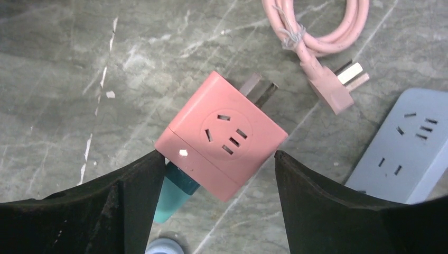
Copying the photo's arrangement of the socket at 402,166 and the plug at 221,137 onto a shelf, which side would the socket at 402,166 occupy, left or right?
right
Judging by the camera image, is 'the gripper is not to the left of the socket at 402,166' false or true?
false
